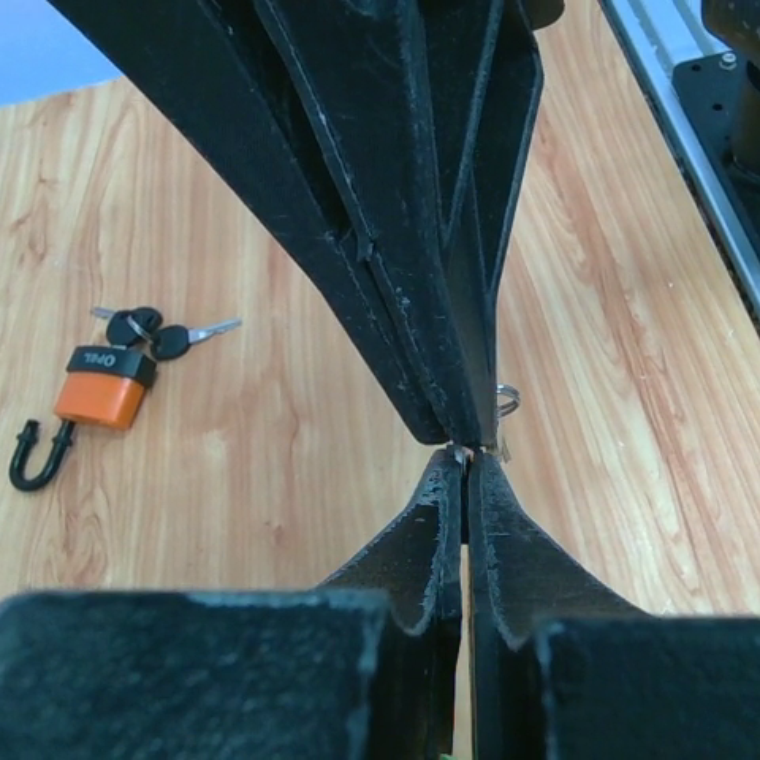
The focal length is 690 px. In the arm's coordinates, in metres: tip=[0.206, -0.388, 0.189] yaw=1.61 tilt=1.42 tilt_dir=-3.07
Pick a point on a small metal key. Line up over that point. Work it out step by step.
Small metal key: pixel (472, 452)
Spot straight below the gripper: (468, 466)
Offset right in the image ~ 0.004 m
Offset up in the image ~ -0.003 m
Image right, in the arm's axes = (cos(yaw), sin(yaw)) = (cos(1.61), sin(1.61)) = (-0.039, 0.999)
Image up, in the arm's axes = (-sin(yaw), cos(yaw)) = (-0.999, -0.039)
Move = offset right * image right + offset up * image up = 0.004 * (-0.039, 0.999) + (-0.003) * (-0.999, -0.039) = (0.003, 0.004) m
New position = tip + move = (0.206, -0.388) + (0.003, 0.004) = (0.209, -0.384) m
Length of the move = sqrt(0.003**2 + 0.004**2) = 0.005 m
Lined up already (within 0.02 m)? 0.005 < 0.02, so yes
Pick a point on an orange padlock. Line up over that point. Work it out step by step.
Orange padlock: pixel (100, 388)
Spot straight below the gripper: (468, 466)
Offset right in the image ~ -0.235 m
Offset up in the image ~ 0.124 m
Image right, in the arm's axes = (cos(yaw), sin(yaw)) = (cos(1.61), sin(1.61)) = (-0.039, 0.999)
Image up, in the arm's axes = (-sin(yaw), cos(yaw)) = (-0.999, -0.039)
Move = offset right * image right + offset up * image up = -0.235 * (-0.039, 0.999) + 0.124 * (-0.999, -0.039) = (-0.115, -0.240) m
New position = tip + move = (0.206, -0.388) + (-0.115, -0.240) = (0.091, -0.628) m
Length of the move = sqrt((-0.115)**2 + (-0.240)**2) = 0.266 m
Lined up already (within 0.02 m)? 0.266 >= 0.02, so no
